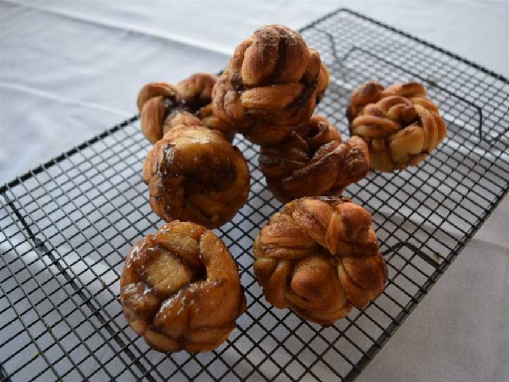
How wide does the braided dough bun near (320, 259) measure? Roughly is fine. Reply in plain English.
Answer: Close to 8 centimeters.
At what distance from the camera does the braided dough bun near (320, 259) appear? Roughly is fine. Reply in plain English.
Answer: 41 centimeters from the camera.
